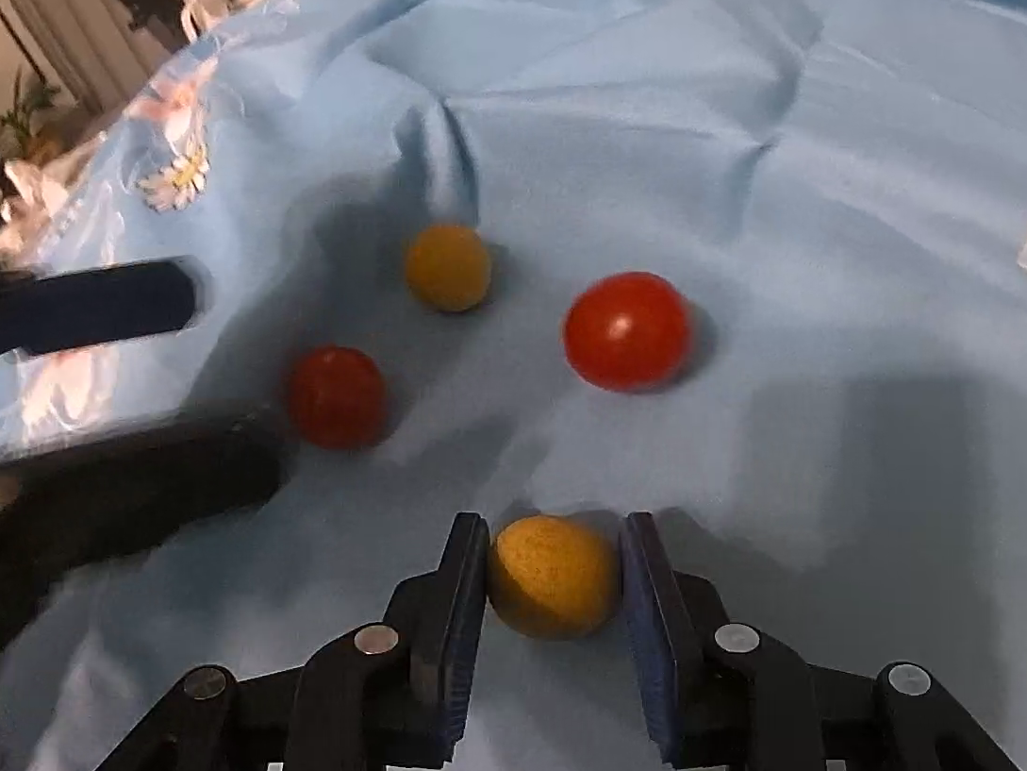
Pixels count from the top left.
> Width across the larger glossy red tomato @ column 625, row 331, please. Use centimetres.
3.1
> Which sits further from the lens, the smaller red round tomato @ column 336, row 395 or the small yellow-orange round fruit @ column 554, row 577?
smaller red round tomato
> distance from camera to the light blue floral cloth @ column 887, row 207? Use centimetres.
13.7
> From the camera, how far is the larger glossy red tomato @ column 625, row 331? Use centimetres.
13.1
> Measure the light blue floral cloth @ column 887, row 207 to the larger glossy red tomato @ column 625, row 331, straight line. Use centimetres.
8.5
